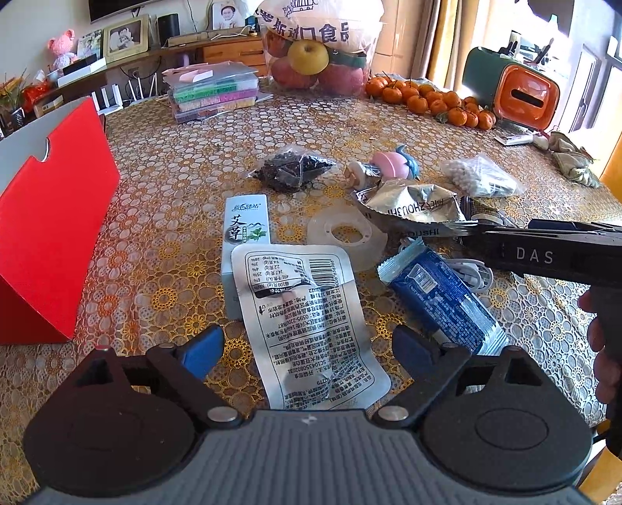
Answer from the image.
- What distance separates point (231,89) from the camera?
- About 372 millimeters from the camera.
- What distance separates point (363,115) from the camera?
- About 395 millimeters from the camera.
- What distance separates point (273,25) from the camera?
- About 348 millimeters from the camera.
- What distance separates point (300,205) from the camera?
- About 249 millimeters from the camera.
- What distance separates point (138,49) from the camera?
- About 1193 millimeters from the camera.
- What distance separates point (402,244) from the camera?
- About 197 millimeters from the camera.
